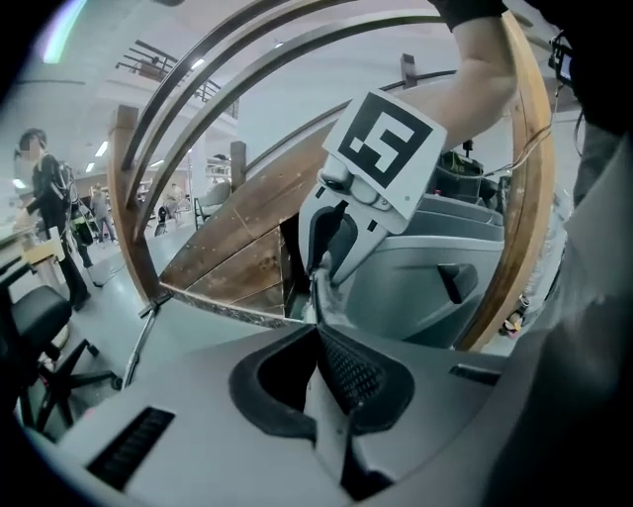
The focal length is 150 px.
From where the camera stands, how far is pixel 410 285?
0.352 metres

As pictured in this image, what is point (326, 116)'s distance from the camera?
1.364m

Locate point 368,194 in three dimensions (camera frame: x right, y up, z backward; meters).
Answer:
(0.047, 0.050, -0.123)

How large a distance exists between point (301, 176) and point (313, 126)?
1.554 m

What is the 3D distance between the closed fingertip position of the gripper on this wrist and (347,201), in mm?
114

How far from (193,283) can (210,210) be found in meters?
1.278

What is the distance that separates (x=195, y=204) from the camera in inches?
61.86

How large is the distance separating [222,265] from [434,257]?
31.84 inches

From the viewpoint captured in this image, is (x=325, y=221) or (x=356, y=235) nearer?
(x=356, y=235)

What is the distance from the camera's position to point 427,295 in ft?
1.142

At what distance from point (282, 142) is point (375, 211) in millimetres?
1924

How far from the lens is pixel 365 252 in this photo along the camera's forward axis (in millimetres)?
152

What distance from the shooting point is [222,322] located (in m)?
0.740

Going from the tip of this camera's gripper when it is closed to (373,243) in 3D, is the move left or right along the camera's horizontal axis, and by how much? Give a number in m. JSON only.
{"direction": "right", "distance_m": 0.051}

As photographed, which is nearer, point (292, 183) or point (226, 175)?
point (292, 183)

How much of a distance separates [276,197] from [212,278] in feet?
1.824

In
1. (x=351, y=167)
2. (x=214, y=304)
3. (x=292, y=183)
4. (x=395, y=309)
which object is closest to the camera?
(x=351, y=167)

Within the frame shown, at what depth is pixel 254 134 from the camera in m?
1.561

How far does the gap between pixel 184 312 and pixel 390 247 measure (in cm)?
117.5

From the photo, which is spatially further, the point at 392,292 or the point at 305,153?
the point at 305,153

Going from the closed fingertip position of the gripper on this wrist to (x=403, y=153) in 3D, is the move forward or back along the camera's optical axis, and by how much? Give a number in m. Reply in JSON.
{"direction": "back", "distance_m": 0.028}

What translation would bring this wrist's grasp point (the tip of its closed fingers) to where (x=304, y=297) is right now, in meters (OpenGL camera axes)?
(-0.083, -0.256, -0.867)

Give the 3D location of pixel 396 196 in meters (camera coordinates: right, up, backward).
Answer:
(0.058, 0.040, -0.097)

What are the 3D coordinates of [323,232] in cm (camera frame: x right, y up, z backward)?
(1.1, 2.4, -18.5)

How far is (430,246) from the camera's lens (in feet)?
1.011

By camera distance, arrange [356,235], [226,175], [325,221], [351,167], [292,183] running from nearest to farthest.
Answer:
[351,167] < [356,235] < [325,221] < [292,183] < [226,175]

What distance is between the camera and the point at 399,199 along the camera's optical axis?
97 mm
